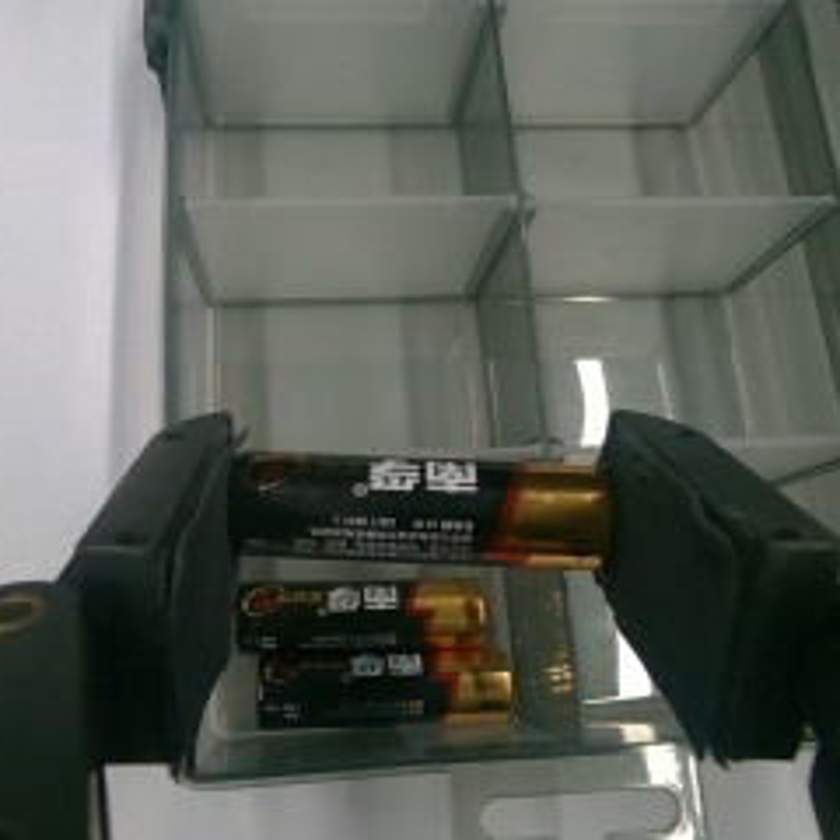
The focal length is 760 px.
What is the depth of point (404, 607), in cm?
14.6
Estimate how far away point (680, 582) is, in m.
0.08
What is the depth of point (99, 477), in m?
0.17
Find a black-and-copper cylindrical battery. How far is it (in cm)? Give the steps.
Position in the image: (320, 505)
Edges: (419, 563), (423, 458)
Apparent size = √((423 - 419)² + (563 - 458)²) = 105 px
Physical size ≈ 1.3 cm
Distance from the camera = focal length · physical size / apparent size = 760 · 1.3 / 105 = 9.4 cm
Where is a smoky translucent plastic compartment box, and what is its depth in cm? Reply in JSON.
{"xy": [509, 236], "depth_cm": 14.7}
